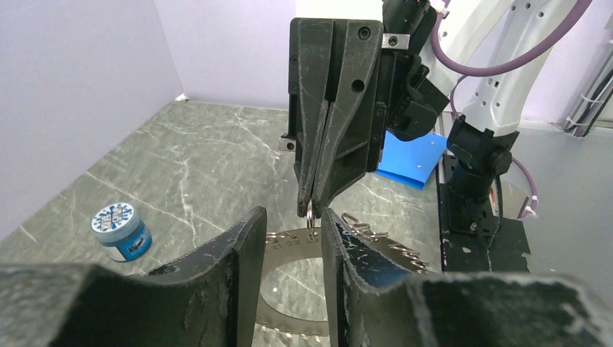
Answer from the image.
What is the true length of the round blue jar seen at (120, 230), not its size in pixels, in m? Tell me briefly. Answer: The actual length of the round blue jar seen at (120, 230) is close to 0.090 metres.
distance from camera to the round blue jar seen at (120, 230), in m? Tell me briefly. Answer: The round blue jar seen at (120, 230) appears at a camera distance of 0.441 metres.
